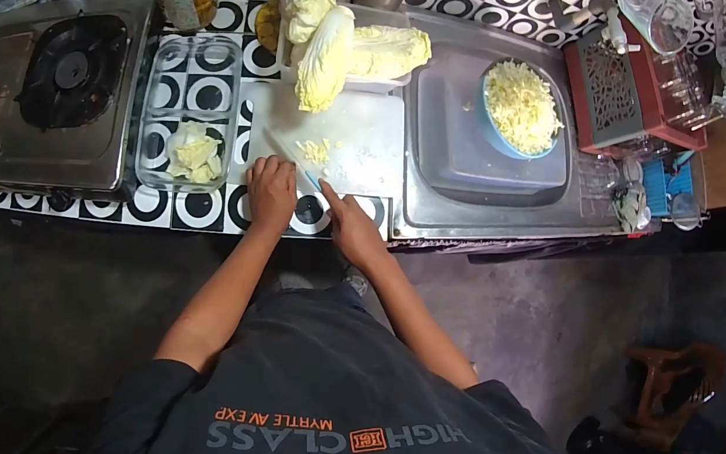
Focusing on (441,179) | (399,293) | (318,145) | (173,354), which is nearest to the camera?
(173,354)

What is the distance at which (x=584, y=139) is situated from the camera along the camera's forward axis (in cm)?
79.4

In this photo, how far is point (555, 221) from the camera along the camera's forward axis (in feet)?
2.59

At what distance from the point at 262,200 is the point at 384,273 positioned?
0.731 ft

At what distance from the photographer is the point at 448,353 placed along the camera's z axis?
458 mm

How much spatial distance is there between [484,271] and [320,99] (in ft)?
4.77

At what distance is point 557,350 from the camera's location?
1832 millimetres

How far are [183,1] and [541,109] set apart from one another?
0.69 meters

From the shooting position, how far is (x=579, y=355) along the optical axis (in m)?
1.89

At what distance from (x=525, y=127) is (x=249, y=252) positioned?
1.730ft

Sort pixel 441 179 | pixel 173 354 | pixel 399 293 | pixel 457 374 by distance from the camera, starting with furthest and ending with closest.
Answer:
pixel 441 179 > pixel 399 293 > pixel 457 374 > pixel 173 354

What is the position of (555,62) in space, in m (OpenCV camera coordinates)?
(0.551, -0.425, 0.812)

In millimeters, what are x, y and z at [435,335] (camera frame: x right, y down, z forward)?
(102, 151, 475)

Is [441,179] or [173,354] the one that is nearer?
[173,354]

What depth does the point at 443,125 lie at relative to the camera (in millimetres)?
699

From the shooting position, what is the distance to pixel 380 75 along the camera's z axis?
1.862 ft

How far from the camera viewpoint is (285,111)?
63.7 centimetres

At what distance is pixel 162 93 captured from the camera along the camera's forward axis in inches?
21.76

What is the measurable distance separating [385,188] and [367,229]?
130 mm

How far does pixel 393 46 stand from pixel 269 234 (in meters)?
0.37

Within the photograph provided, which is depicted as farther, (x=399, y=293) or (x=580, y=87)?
(x=580, y=87)

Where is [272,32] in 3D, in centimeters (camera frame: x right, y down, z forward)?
(-17.3, -38.4, 62.1)
